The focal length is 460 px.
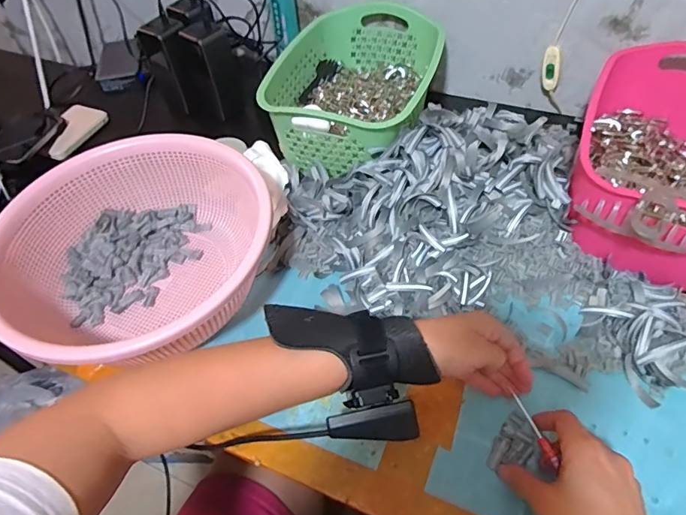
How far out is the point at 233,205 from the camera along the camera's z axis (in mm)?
573

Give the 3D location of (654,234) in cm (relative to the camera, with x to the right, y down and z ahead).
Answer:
(25.7, -1.9, 38.4)

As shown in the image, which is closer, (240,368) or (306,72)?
(240,368)

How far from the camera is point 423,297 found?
1.611 feet

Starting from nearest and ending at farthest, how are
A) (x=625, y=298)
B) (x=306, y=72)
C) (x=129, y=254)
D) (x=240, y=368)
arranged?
1. (x=240, y=368)
2. (x=625, y=298)
3. (x=129, y=254)
4. (x=306, y=72)

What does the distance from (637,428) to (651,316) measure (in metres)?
0.112

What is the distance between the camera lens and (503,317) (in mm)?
487

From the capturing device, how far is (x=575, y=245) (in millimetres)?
501

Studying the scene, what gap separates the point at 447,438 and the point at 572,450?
10.8 cm

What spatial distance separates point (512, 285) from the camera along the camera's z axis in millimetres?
502

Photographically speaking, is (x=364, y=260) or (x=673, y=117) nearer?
(x=364, y=260)

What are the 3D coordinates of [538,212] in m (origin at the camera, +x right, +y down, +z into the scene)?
(0.217, -0.050, 0.514)

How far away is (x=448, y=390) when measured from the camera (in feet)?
1.443

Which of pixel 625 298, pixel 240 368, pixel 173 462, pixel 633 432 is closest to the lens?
pixel 240 368

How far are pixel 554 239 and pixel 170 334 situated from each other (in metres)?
0.402

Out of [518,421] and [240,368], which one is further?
[518,421]

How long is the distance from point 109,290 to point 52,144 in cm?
30.9

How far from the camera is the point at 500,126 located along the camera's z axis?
0.570 metres

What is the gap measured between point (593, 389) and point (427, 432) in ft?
0.533

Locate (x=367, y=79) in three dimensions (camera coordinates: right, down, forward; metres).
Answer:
(0.036, -0.262, 0.679)

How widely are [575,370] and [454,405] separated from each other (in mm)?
122

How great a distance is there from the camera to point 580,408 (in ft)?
1.394

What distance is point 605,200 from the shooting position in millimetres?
431
